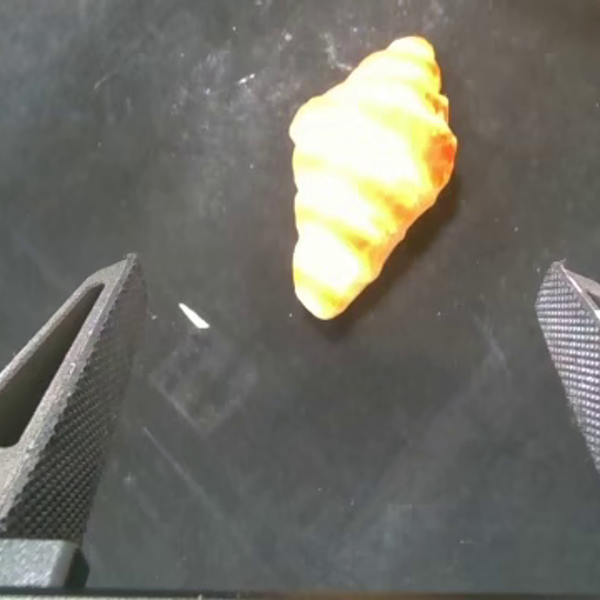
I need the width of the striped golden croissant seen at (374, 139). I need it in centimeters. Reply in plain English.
Edge to edge, the striped golden croissant seen at (374, 139) spans 7.5 cm.

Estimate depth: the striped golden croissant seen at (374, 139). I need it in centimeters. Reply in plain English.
Looking through the camera, the striped golden croissant seen at (374, 139) is about 25.1 cm away.

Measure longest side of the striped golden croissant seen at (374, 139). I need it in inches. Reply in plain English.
The real-world length of the striped golden croissant seen at (374, 139) comes to approximately 4.5 in.

